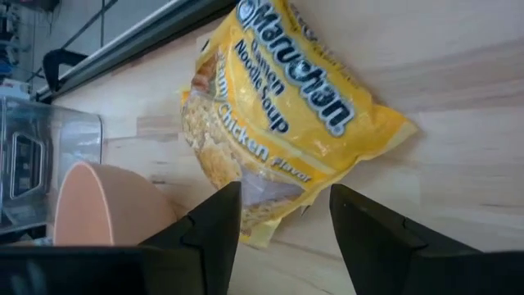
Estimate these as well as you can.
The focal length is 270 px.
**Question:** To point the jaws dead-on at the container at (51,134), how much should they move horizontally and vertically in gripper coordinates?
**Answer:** 11.2 inches to the left / 1.9 inches down

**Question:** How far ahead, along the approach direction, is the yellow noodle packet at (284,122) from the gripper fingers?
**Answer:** ~1.1 inches

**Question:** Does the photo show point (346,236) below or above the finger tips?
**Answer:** below

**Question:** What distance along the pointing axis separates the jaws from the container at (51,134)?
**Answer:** ~9.0 inches

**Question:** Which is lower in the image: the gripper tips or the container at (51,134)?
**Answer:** the gripper tips

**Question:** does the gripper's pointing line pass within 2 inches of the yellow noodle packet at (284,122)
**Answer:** yes

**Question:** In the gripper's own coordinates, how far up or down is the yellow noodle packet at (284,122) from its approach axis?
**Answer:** 0.9 inches up

